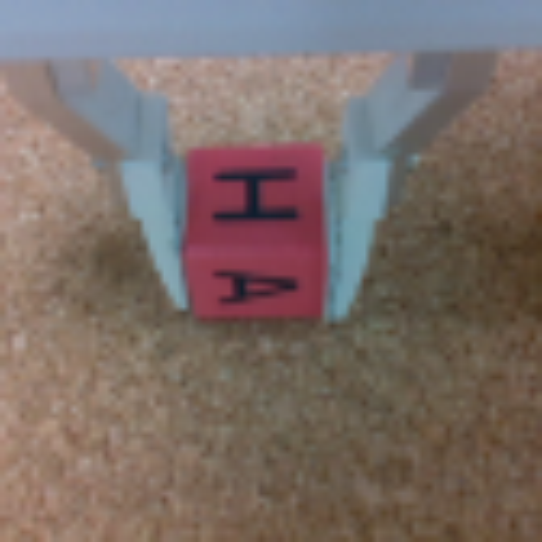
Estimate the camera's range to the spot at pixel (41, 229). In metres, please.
Approximately 0.212 m.
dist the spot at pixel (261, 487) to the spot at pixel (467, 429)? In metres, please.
Approximately 0.055 m.
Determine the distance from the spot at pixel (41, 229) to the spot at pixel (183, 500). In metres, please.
Approximately 0.097 m.
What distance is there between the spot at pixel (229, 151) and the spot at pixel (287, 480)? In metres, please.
Approximately 0.086 m.
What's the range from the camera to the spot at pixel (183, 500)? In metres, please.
Approximately 0.168 m.
